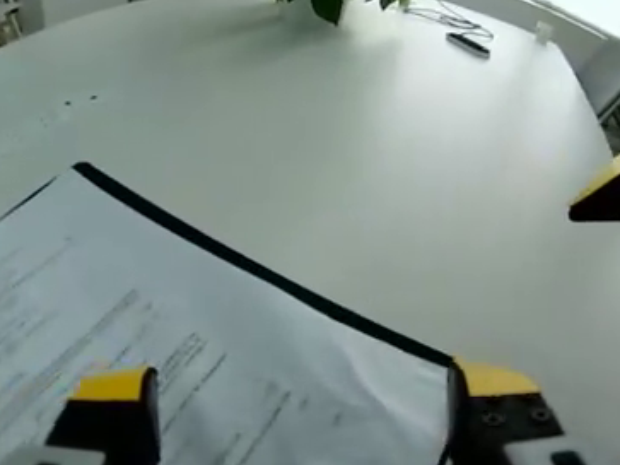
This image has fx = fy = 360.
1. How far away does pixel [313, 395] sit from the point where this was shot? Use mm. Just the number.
144
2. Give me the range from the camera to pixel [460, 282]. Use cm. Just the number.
20.9
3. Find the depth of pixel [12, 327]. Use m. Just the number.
0.140
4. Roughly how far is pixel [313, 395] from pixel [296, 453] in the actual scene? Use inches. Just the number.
1.1
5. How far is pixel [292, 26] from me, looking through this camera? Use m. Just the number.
0.596
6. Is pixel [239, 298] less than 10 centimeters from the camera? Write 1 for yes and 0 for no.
0
